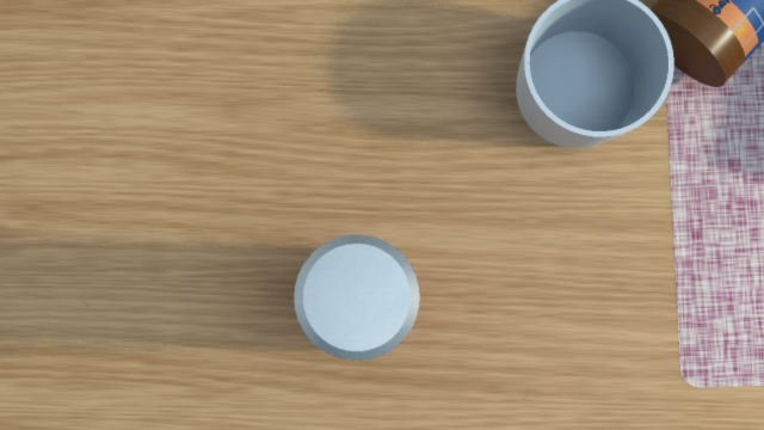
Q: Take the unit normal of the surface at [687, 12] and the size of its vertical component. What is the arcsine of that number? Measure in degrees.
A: 63 degrees.
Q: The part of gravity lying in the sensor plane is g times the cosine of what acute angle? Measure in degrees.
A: 85 degrees.
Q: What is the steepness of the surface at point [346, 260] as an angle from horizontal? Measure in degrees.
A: 0 degrees.
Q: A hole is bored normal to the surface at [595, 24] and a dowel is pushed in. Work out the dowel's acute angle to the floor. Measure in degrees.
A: 4 degrees.
